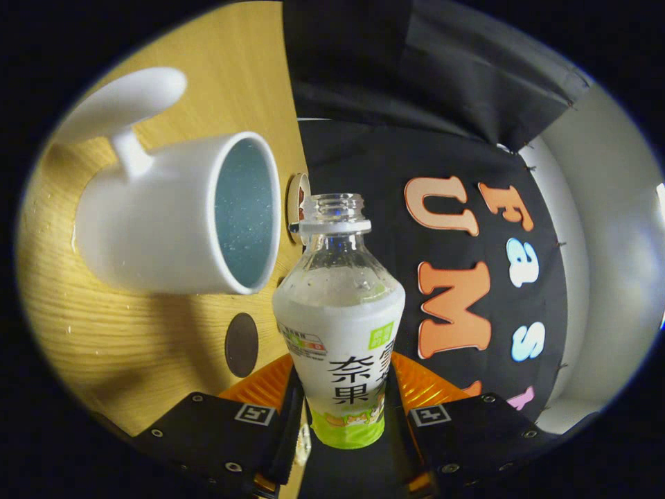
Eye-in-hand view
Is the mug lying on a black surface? No, it's on light wood.
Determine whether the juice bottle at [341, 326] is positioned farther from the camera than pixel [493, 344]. no
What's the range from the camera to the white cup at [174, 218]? 43 mm
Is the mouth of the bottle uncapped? Yes, the bottle has no cap on it.
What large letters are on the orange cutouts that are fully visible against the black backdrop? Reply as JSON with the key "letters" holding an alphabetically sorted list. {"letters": ["F", "M", "U"]}
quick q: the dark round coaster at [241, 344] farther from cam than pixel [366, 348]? yes
